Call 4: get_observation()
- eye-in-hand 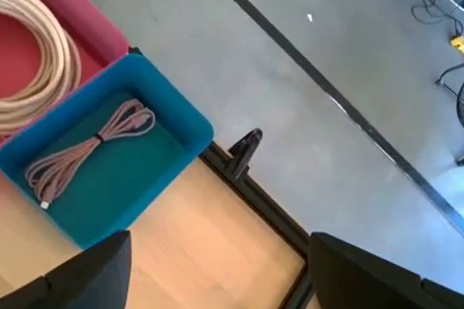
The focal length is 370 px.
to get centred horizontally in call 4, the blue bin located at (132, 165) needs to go right.
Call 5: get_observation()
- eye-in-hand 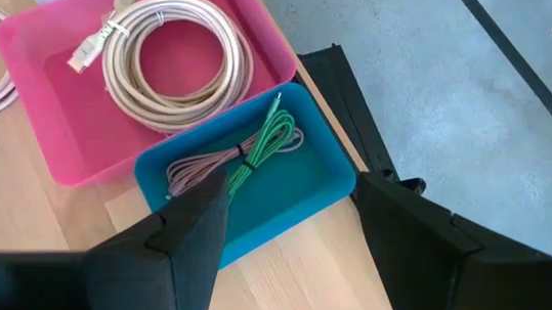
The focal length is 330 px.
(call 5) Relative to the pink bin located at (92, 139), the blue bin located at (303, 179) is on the right in the image.
